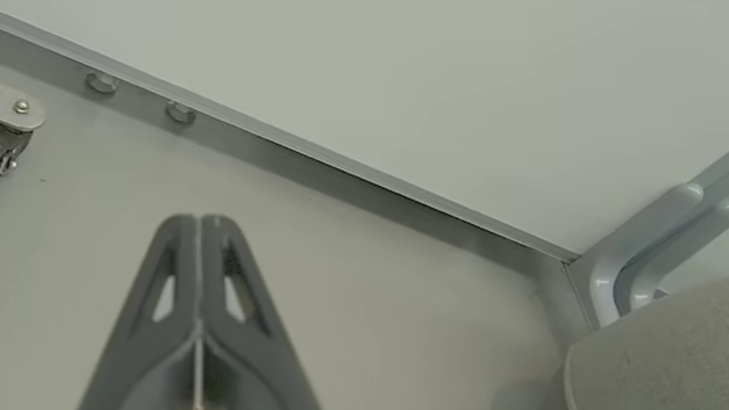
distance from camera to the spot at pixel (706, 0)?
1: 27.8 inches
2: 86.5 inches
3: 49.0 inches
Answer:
1
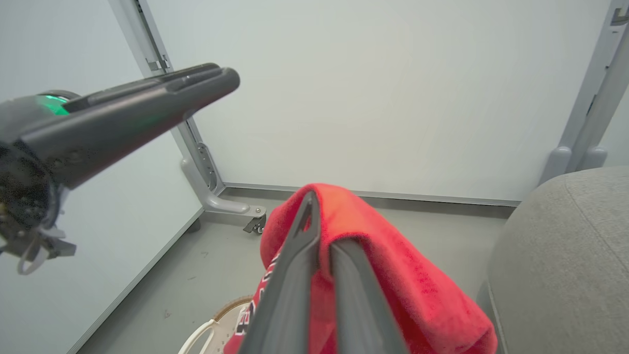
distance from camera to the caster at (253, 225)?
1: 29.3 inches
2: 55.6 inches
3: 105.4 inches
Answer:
1
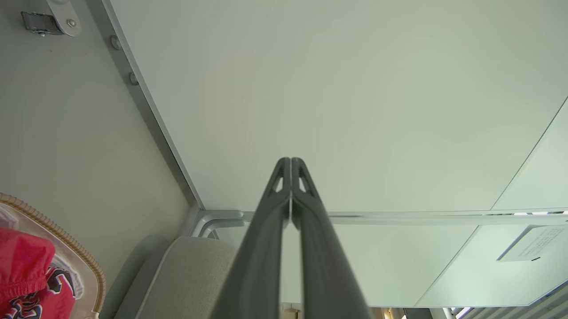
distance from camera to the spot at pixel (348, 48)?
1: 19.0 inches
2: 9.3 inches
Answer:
1
